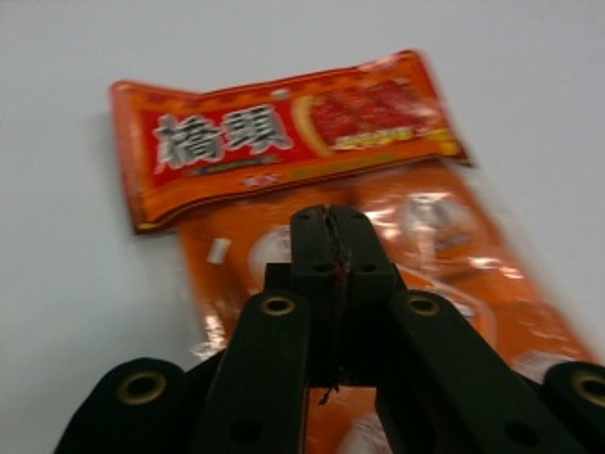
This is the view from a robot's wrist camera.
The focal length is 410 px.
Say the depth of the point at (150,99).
About 21.1 centimetres.
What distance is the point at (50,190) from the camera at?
About 18.3 centimetres.
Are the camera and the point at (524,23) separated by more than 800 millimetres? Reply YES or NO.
NO.
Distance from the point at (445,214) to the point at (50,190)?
About 18.2 centimetres.
